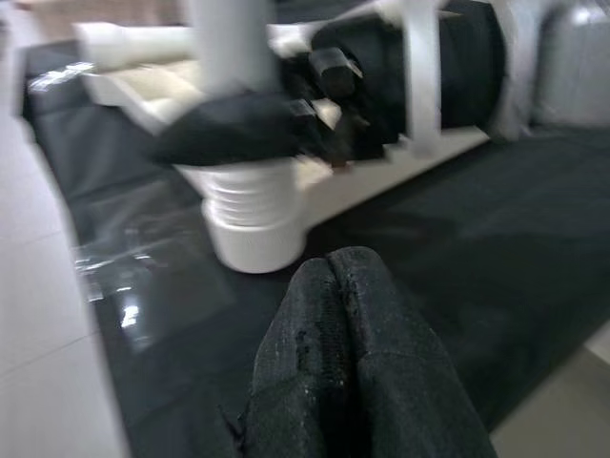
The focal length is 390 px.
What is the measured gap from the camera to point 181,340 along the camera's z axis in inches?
7.87

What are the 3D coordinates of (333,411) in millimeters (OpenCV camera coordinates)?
(3, 28, 58)

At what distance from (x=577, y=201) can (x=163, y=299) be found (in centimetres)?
28.4

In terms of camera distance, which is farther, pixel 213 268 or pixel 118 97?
pixel 118 97

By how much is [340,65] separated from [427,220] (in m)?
0.150

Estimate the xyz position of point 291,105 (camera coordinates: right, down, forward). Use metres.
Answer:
(-0.007, -0.043, 0.134)

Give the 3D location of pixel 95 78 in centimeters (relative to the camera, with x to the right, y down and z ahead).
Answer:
(-22.4, -15.6, 39.8)

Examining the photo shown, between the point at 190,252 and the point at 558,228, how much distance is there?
24.0 centimetres

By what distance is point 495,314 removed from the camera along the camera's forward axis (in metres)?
0.205

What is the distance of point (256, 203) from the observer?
0.617 ft

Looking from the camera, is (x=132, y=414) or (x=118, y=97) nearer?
(x=132, y=414)

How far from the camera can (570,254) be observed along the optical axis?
0.234 m

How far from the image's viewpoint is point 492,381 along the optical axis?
0.180 m

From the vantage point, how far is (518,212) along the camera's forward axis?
0.863 ft

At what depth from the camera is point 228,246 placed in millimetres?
208

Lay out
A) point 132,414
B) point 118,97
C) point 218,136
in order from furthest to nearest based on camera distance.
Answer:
point 118,97 > point 132,414 > point 218,136

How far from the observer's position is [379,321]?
0.218 feet

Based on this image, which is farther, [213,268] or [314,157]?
[213,268]

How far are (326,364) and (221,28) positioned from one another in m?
0.126

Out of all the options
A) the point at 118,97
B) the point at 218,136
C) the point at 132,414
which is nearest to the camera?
the point at 218,136

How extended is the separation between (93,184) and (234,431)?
30.8 cm

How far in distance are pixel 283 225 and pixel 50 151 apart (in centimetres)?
28.7

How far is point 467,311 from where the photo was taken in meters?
0.206
